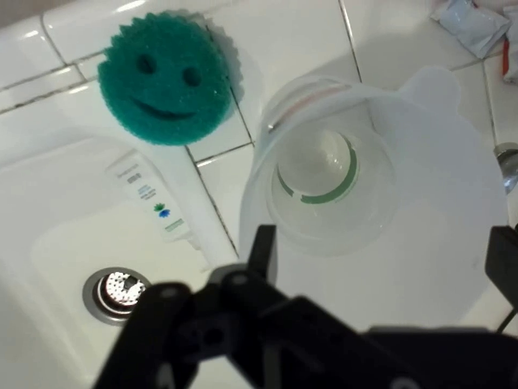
The green smiling scrubber near (x=164, y=81) is at a depth of 12in.
The green smiling scrubber near (x=164, y=81) has a width of 4in.
